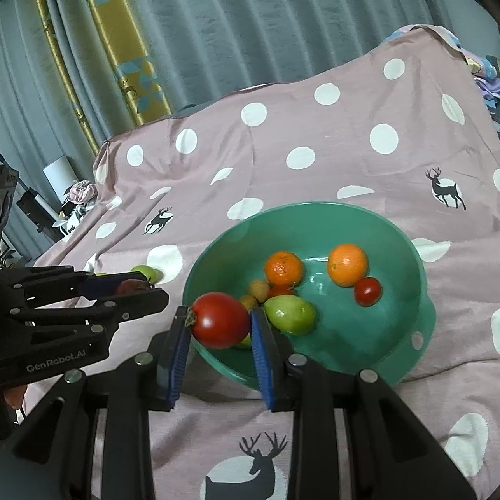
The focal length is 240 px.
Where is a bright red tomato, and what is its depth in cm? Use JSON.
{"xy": [367, 290], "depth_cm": 20.2}
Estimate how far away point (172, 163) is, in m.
0.65
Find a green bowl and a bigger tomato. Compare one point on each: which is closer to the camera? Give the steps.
Green bowl: pixel (384, 337), depth ≈ 17.2 cm
Bigger tomato: pixel (222, 323), depth ≈ 10.4 cm
Comparison: 10.4 < 17.2
Closer: bigger tomato
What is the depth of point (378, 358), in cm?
15.9
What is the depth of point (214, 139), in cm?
58.9
